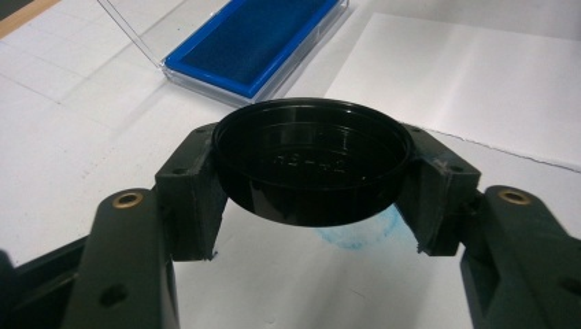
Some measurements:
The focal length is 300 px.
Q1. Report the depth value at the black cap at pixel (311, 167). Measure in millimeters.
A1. About 81 millimeters

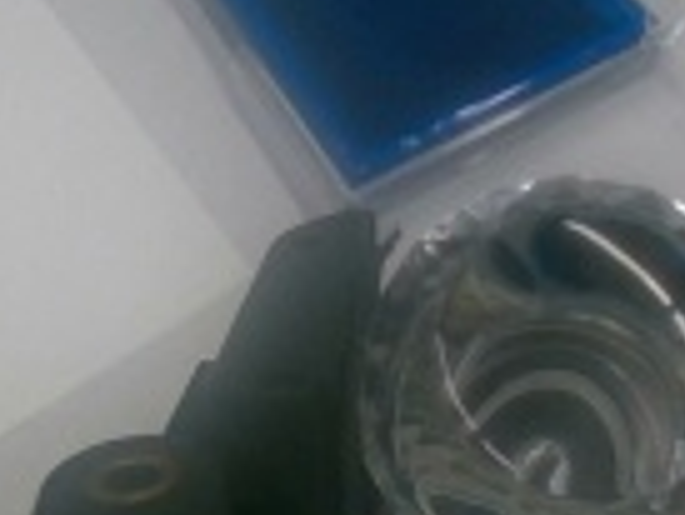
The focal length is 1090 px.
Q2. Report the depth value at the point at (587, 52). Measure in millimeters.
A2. About 249 millimeters

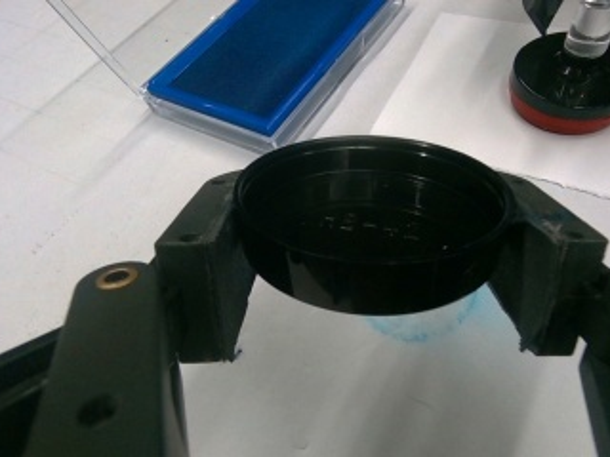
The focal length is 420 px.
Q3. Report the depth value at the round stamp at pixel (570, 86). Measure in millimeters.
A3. About 160 millimeters

